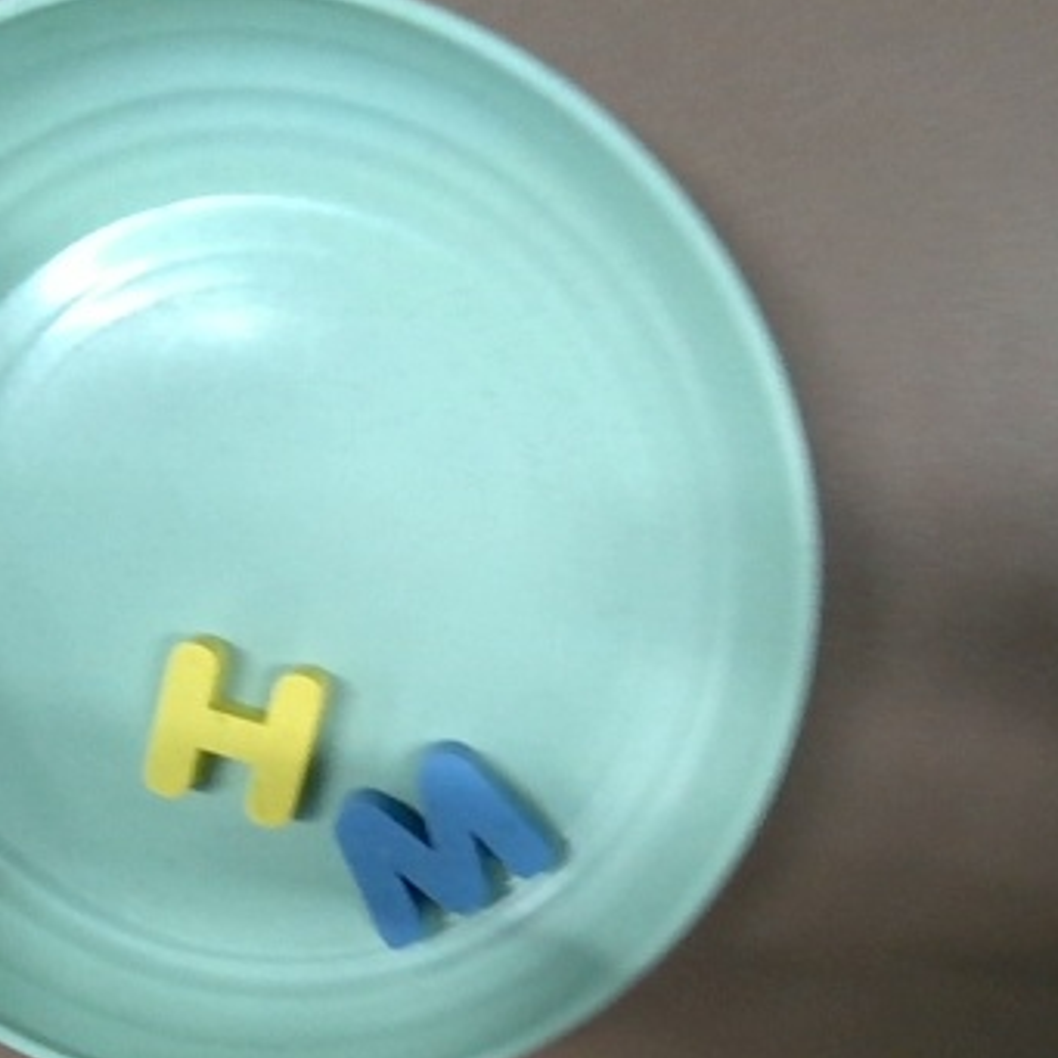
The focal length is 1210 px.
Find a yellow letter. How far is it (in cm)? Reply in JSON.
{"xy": [200, 721], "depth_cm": 22.8}
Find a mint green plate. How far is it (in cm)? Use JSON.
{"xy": [234, 302], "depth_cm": 21.6}
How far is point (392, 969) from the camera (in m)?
0.241
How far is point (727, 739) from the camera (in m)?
0.216
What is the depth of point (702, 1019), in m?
0.253
